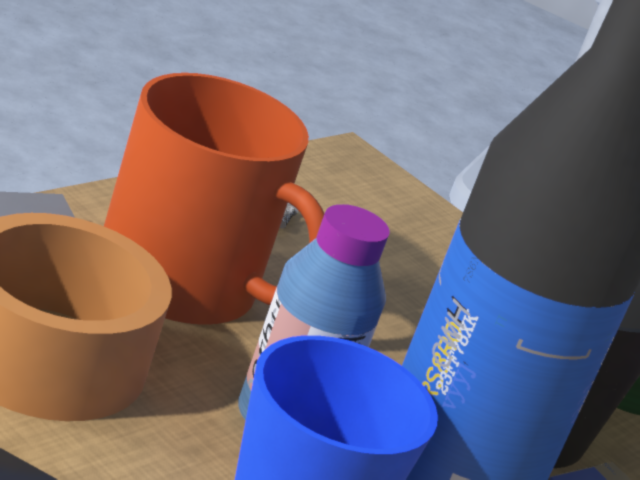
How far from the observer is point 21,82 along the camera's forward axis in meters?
2.726

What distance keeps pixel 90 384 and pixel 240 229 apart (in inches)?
4.80

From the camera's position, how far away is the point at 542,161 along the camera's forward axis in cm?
64.8

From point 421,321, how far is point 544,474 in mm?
83

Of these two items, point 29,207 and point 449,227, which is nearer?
point 29,207

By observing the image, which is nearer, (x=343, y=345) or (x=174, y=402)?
(x=343, y=345)

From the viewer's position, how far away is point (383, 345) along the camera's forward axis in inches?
34.92

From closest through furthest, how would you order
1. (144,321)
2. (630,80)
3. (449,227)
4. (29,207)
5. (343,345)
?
(630,80)
(343,345)
(144,321)
(29,207)
(449,227)

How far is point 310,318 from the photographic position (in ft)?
2.481

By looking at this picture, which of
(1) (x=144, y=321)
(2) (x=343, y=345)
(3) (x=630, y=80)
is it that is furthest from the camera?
(1) (x=144, y=321)

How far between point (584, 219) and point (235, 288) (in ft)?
0.826

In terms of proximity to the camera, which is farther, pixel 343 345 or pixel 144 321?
pixel 144 321

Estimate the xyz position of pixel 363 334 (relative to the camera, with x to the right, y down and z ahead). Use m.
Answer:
(0.019, 0.042, 0.766)

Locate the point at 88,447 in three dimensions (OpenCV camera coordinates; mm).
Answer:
(-100, 90, 743)

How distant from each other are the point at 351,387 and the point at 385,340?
7.15 inches

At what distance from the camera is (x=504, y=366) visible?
2.223 ft

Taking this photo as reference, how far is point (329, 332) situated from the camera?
758 millimetres

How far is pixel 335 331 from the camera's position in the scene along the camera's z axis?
758 mm

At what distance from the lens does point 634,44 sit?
0.633 metres

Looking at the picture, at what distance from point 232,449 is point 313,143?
1.087ft

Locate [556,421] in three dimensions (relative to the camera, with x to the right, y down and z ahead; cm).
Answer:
(9.6, 7.4, 69.8)

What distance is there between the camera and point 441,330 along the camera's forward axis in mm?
692

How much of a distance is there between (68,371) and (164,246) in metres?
0.109
